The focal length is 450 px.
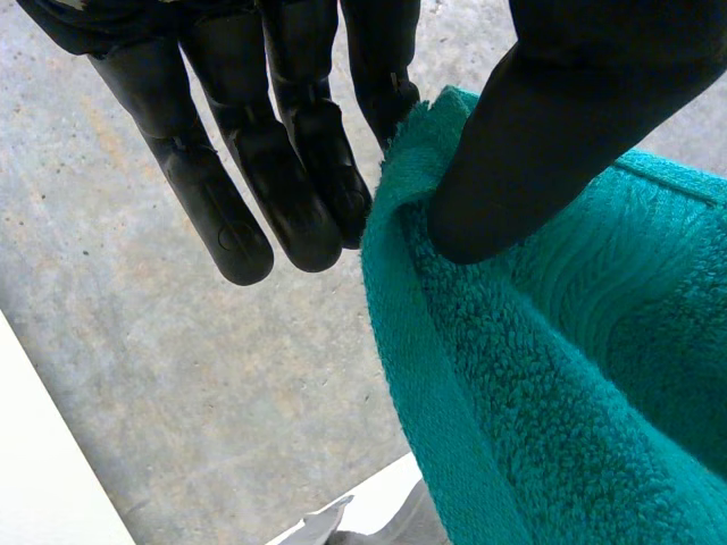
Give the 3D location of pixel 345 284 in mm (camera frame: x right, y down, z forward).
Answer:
(-27, 12, 647)

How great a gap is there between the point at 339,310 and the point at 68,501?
41.6 centimetres

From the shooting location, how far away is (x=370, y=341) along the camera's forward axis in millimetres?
653

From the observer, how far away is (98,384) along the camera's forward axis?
594 mm

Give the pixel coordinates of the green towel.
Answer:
[545,375]

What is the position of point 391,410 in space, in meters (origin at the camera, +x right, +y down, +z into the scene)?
(0.039, 0.197, 0.655)

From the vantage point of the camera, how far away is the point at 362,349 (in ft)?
2.129

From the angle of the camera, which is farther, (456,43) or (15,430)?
(456,43)

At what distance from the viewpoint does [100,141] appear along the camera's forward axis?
603 millimetres

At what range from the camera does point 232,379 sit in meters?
0.619

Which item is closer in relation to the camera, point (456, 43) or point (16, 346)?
point (16, 346)

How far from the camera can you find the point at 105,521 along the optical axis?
0.573 metres

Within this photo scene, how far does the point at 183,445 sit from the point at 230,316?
0.187m

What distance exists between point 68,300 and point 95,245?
81 mm

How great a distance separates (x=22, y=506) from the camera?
516 millimetres

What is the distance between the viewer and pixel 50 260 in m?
0.590

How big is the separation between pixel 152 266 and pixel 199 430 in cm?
23.5
